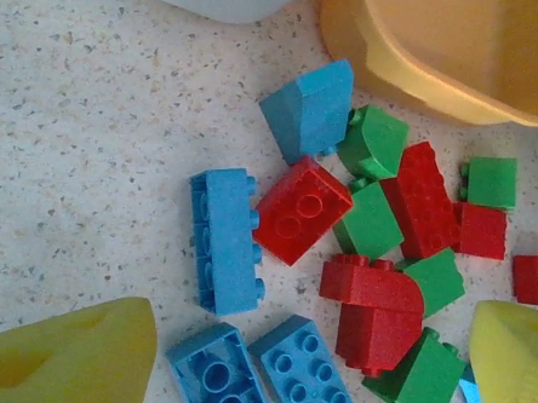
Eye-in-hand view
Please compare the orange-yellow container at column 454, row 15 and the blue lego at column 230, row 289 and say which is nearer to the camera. Closer: the blue lego
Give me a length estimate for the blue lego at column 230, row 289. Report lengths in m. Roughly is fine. It's about 0.06m long.
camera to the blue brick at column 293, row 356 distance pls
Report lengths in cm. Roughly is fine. About 23cm from the camera.
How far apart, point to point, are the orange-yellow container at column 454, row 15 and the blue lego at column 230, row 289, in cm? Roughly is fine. I'd say 25cm.
